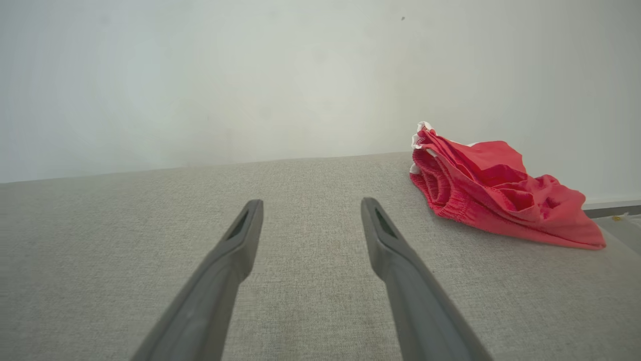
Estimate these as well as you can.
I need to know if the pale wall at pixel (250,75) is closer than 29 centimeters to the camera. Reply YES or NO.

NO

What is the depth value of pixel (320,222)?

Around 25.3 centimeters

What distance is pixel (192,76) from the camera at?

Around 50.2 centimeters

Estimate the distance that separates the pale wall at pixel (250,75) and pixel (57,37).

Around 39.2 centimeters

Give an estimate of the distance between pixel (192,76) and pixel (533,34).

Around 70.6 centimeters

